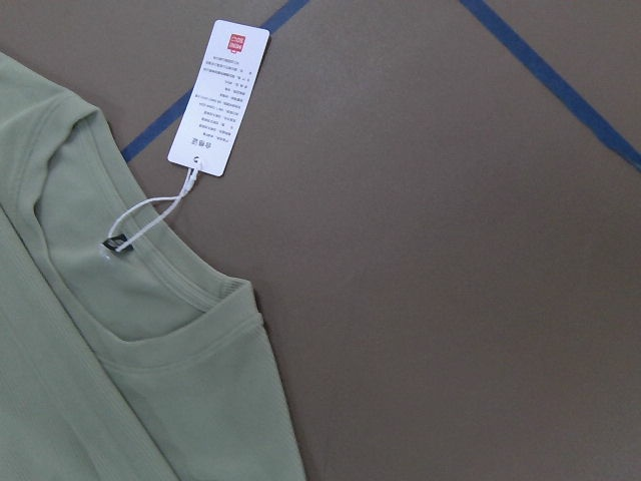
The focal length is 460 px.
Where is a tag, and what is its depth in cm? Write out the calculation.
Position in the image: (210, 124)
Edges: (198, 157), (244, 25)
Apparent span = sqrt((244 - 198)**2 + (157 - 25)**2) = 140 px
Actual span ~ 9.2 cm
Depth = focal length * actual span / apparent span = 460 * 9.2 / 140 = 30.2 cm
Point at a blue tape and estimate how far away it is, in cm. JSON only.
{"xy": [486, 15], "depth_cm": 27.5}
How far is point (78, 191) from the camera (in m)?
0.31
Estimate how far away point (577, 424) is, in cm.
24.0
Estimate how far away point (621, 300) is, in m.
0.24
